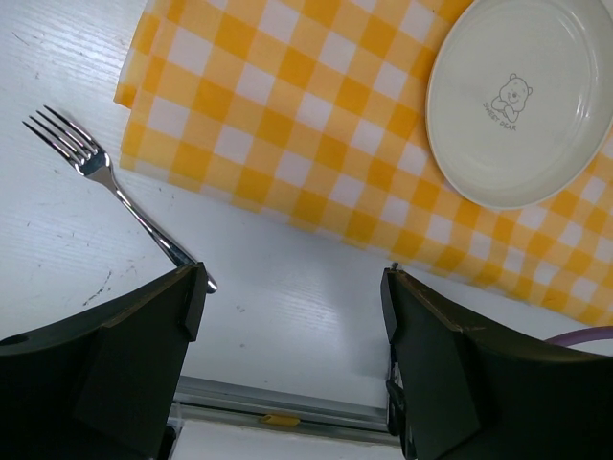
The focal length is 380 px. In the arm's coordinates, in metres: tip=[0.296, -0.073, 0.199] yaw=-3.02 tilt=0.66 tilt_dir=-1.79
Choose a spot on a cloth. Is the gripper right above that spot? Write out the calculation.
Cloth: at (275, 107)
Going straight down, the gripper lands at: (248, 198)
Error right in the image ≈ 0.024 m
Error up in the image ≈ 0.073 m
Image right, in the arm's axes = (cos(yaw), sin(yaw)) = (cos(-3.02), sin(-3.02)) = (-0.993, -0.121)
Image up, in the arm's axes = (-sin(yaw), cos(yaw)) = (0.121, -0.993)
Move = error right · image right + error up · image up = 0.024 · (-0.993, -0.121) + 0.073 · (0.121, -0.993) = (-0.015, -0.075) m
Goal = tip + move = (0.296, -0.073) + (-0.015, -0.075) = (0.281, -0.148) m
Length of the move = √((-0.015)² + (-0.075)²) = 0.076 m
Lined up (within 0.02 m)? 0.076 ≥ 0.02, so no
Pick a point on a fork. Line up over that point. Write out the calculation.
Fork: at (69, 139)
Going straight down, the gripper lands at: (248, 198)
Error right in the image ≈ -0.132 m
Error up in the image ≈ 0.048 m
Image right, in the arm's axes = (cos(yaw), sin(yaw)) = (cos(-3.02), sin(-3.02)) = (-0.993, -0.121)
Image up, in the arm's axes = (-sin(yaw), cos(yaw)) = (0.121, -0.993)
Move = error right · image right + error up · image up = -0.132 · (-0.993, -0.121) + 0.048 · (0.121, -0.993) = (0.137, -0.032) m
Goal = tip + move = (0.296, -0.073) + (0.137, -0.032) = (0.433, -0.105) m
Length of the move = √(0.137² + (-0.032)²) = 0.141 m
Already lined up (within 0.02 m)? 0.141 ≥ 0.02, so no
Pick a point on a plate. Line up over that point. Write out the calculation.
Plate: at (520, 104)
Going straight down, the gripper lands at: (248, 198)
Error right in the image ≈ 0.257 m
Error up in the image ≈ 0.079 m
Image right, in the arm's axes = (cos(yaw), sin(yaw)) = (cos(-3.02), sin(-3.02)) = (-0.993, -0.121)
Image up, in the arm's axes = (-sin(yaw), cos(yaw)) = (0.121, -0.993)
Move = error right · image right + error up · image up = 0.257 · (-0.993, -0.121) + 0.079 · (0.121, -0.993) = (-0.246, -0.110) m
Goal = tip + move = (0.296, -0.073) + (-0.246, -0.110) = (0.050, -0.183) m
Length of the move = √((-0.246)² + (-0.110)²) = 0.269 m
Already lined up (within 0.02 m)? 0.269 ≥ 0.02, so no
